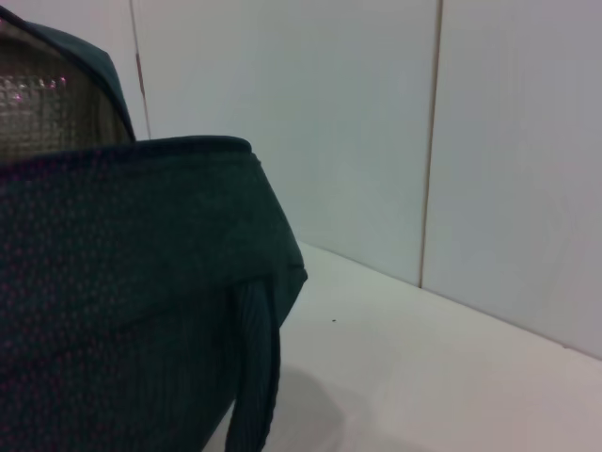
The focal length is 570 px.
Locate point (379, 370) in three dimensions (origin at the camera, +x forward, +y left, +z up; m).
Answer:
(0.350, -0.044, -0.088)

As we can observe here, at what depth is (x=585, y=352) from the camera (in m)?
0.365

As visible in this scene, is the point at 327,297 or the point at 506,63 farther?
the point at 327,297

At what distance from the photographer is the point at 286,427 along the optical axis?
306 millimetres

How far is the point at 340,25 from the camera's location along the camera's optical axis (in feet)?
1.314

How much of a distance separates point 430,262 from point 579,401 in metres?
0.137

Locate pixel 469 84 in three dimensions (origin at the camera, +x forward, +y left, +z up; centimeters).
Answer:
(35.3, -10.0, 8.8)

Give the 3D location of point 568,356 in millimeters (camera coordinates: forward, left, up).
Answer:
(364, -165, -81)

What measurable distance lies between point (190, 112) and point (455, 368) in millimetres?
344

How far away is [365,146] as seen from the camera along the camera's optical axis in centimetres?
42.2

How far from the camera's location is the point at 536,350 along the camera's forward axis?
0.369m

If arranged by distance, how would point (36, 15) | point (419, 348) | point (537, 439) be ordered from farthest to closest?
point (36, 15), point (419, 348), point (537, 439)

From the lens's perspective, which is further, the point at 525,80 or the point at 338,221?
the point at 338,221

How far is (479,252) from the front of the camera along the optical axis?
0.391m

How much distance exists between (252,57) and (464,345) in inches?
10.91

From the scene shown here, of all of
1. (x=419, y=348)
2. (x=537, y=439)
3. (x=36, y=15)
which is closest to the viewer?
(x=537, y=439)

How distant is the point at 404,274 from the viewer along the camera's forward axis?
445 millimetres

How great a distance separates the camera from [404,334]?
1.266 feet

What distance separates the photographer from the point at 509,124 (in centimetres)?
34.5

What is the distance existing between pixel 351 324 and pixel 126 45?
375mm

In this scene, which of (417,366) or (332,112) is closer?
(417,366)

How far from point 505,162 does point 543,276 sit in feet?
0.253

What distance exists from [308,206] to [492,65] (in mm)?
198
